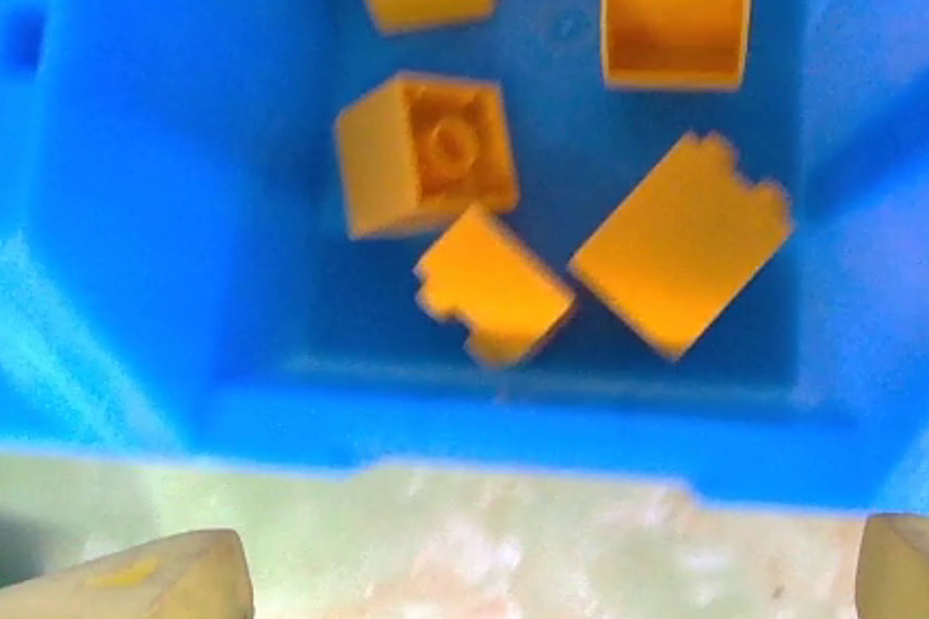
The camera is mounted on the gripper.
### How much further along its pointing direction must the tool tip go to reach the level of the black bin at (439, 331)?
not in this picture

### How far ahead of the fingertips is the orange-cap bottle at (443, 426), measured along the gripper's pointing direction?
no orange-cap bottle in view

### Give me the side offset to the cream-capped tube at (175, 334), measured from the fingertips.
not visible

